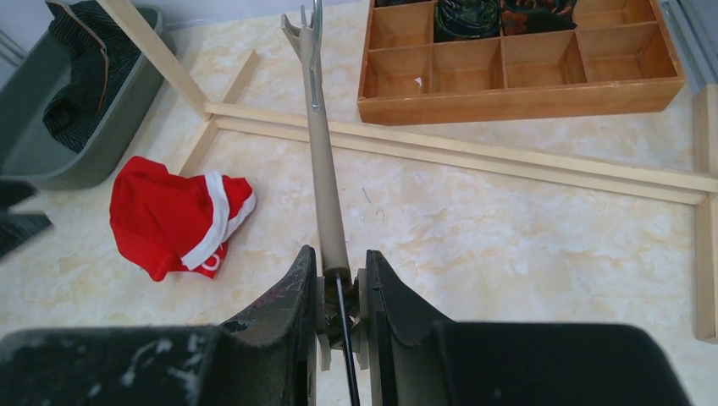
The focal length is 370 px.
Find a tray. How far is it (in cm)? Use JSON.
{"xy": [525, 94], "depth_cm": 40.4}
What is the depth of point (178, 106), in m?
0.58
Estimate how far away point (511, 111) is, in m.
0.43
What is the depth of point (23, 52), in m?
0.76
